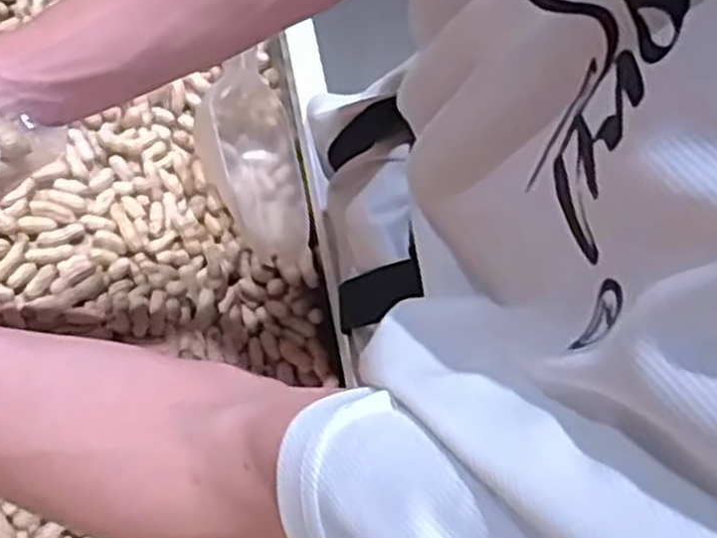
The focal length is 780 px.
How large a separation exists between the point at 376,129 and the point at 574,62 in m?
0.249

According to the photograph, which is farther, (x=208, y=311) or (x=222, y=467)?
(x=208, y=311)

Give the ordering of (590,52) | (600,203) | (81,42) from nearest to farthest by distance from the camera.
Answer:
(600,203) → (590,52) → (81,42)

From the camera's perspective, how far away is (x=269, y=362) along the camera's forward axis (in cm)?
67.0

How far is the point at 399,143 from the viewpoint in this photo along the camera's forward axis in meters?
0.508

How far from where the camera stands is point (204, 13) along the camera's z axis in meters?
0.392

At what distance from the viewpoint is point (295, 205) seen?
0.693 meters

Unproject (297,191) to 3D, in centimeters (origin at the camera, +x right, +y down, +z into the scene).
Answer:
(-5.6, -6.9, 69.6)

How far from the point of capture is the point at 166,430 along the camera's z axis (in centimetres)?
31.3

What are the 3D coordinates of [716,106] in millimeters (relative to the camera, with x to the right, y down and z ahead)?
(77, -37, 202)

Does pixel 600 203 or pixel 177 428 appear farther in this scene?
pixel 177 428

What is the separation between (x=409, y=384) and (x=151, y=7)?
0.762ft

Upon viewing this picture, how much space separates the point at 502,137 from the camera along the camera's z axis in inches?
12.61

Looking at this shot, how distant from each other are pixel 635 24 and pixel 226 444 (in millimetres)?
196

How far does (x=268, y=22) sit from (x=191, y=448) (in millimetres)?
231

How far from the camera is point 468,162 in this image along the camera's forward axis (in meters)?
0.349

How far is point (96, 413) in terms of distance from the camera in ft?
1.020

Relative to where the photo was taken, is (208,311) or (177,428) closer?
(177,428)

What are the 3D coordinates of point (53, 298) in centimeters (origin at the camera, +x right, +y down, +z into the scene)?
(-23.2, 2.4, 56.6)

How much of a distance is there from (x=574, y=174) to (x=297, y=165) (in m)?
0.469

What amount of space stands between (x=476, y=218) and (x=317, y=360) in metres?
0.321

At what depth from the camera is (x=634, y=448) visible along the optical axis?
0.219 meters

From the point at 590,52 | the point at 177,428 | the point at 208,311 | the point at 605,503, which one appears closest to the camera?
the point at 605,503
